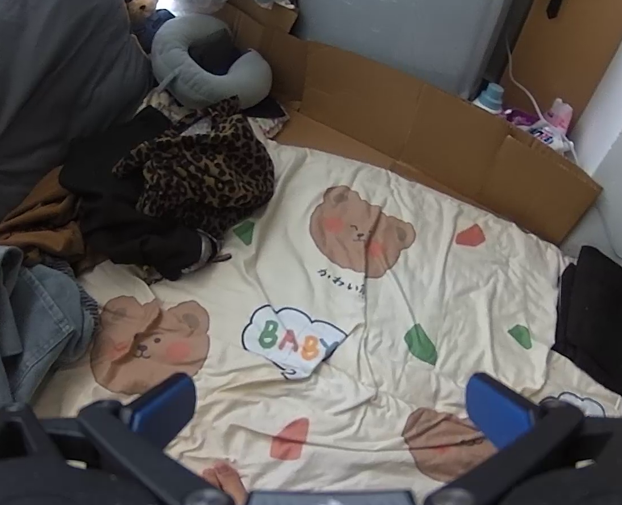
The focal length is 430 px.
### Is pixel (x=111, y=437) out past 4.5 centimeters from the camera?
Yes

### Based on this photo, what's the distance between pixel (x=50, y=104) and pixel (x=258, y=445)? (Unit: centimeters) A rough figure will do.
70 centimeters

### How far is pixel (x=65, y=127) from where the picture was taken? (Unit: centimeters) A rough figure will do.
70 centimeters

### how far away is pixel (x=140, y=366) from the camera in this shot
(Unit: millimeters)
582 millimeters

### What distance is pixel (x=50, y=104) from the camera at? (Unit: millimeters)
644 millimeters

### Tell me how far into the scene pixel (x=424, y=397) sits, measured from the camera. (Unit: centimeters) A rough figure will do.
61 centimeters

